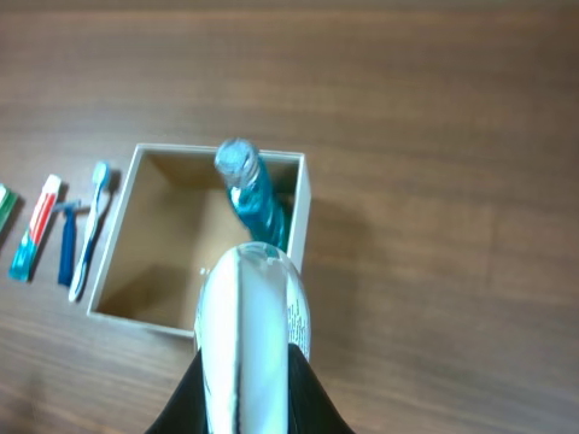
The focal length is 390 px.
Could you estimate how far the spot at pixel x=276, y=346 is from the camera?
A) 0.076 meters
B) 0.045 meters
A)

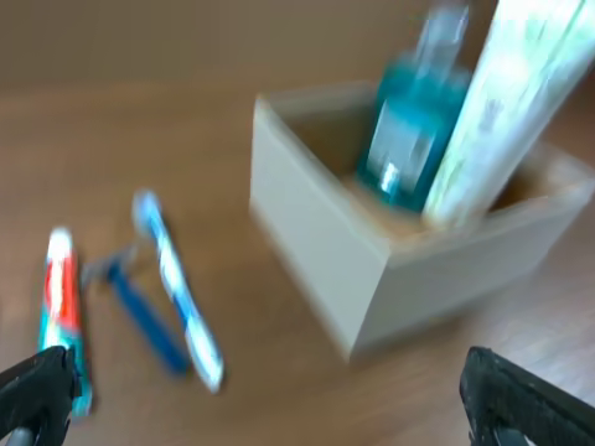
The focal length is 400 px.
Could you estimate how far the spot at pixel x=475, y=285 is from the camera?
A) 0.306 meters
B) 0.142 meters
A)

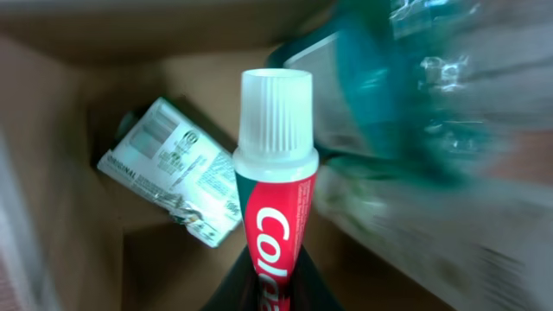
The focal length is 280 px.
Could you estimate how far the spot at pixel x=90, y=223 is from the camera?
A) 0.398 meters
B) 0.654 meters
C) 0.147 meters
D) 0.242 meters
C)

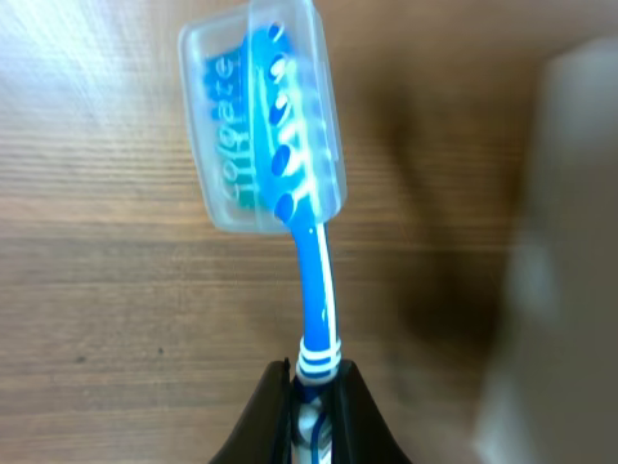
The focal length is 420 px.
Could you estimate how far the spot at pixel x=195, y=286 is from the camera?
A) 0.157 meters
B) 0.063 meters
C) 0.099 meters
D) 0.040 meters
A)

